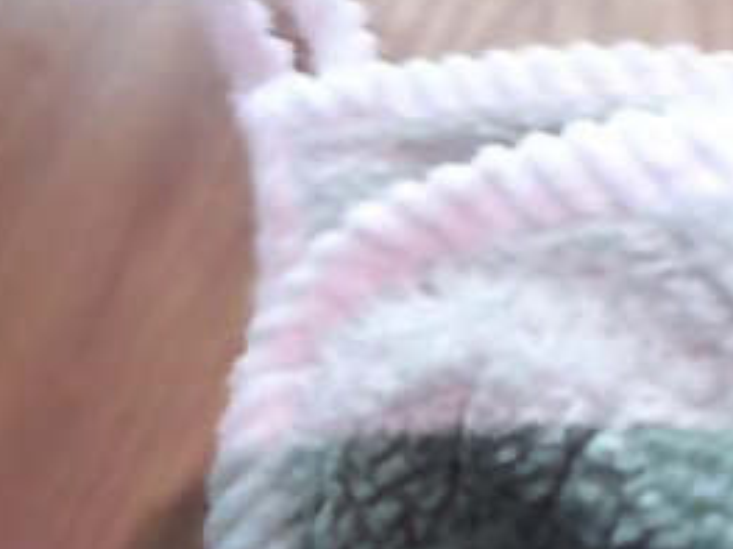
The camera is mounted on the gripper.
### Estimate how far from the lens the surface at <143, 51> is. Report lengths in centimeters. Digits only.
20.4

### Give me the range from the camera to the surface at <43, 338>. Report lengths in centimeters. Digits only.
18.4

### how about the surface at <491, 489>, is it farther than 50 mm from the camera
Yes

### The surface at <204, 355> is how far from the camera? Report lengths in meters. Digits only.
0.173

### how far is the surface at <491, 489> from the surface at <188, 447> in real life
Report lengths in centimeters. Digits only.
5.5

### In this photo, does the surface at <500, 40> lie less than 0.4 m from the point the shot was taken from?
Yes

